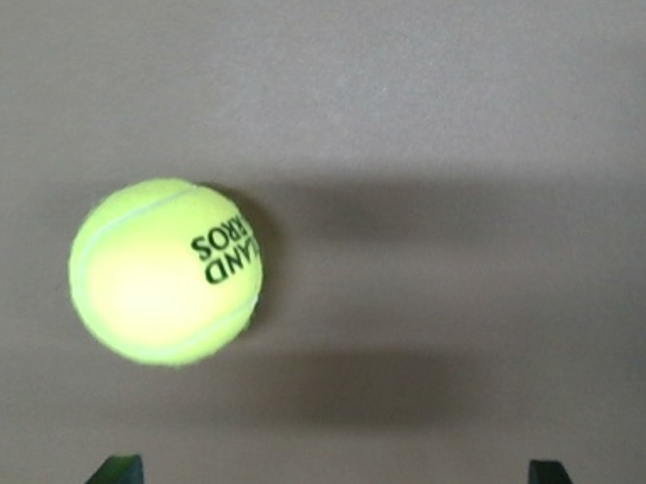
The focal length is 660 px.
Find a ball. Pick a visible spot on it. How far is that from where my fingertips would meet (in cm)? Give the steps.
Where the fingertips would meet: at (342, 476), depth: about 16.4 cm
Ball: at (164, 272), depth: about 20.1 cm
Forward = object depth - fingertip depth = 20.1 - 16.4 = 3.7 cm
Right of the fingertips: about -5.7 cm
Down from the fingertips: about -4.9 cm
Straight-line distance = sqrt(forward^2 + right^2 + down^2) = sqrt(3.7^2 + (-5.7)^2 + (-4.9)^2) = 8.4 cm
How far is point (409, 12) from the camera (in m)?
0.26
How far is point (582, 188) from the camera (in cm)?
27.3
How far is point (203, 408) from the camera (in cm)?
28.3
